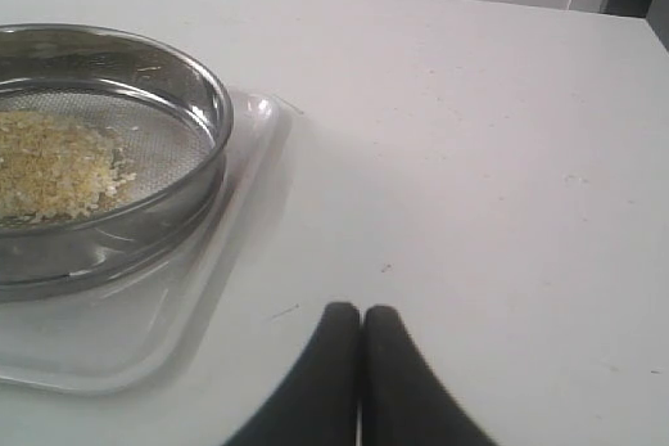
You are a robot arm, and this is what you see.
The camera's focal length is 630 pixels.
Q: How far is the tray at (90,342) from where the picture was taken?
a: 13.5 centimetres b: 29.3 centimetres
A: b
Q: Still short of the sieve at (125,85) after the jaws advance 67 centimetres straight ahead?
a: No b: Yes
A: a
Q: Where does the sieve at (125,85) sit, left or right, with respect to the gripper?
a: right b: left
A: b
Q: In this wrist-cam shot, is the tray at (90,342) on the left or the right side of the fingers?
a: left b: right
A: a
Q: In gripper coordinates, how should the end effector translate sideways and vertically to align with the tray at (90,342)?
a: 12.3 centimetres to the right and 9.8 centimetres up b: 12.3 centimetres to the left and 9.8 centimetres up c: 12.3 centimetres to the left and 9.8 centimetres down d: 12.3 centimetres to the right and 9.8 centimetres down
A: c
